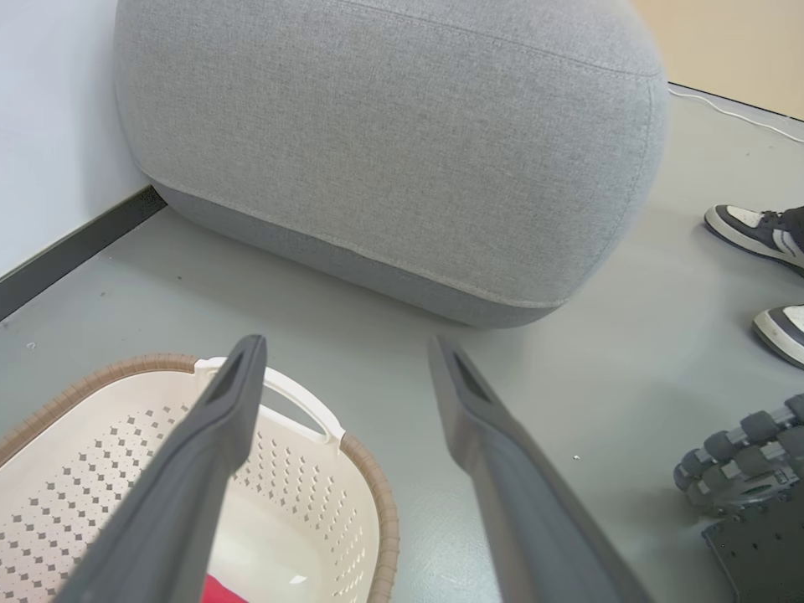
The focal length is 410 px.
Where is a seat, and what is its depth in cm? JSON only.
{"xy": [389, 141], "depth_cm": 34.8}
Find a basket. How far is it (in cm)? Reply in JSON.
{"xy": [72, 478], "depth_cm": 26.8}
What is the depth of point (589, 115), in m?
0.296
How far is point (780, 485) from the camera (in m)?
0.293
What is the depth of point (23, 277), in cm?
48.2
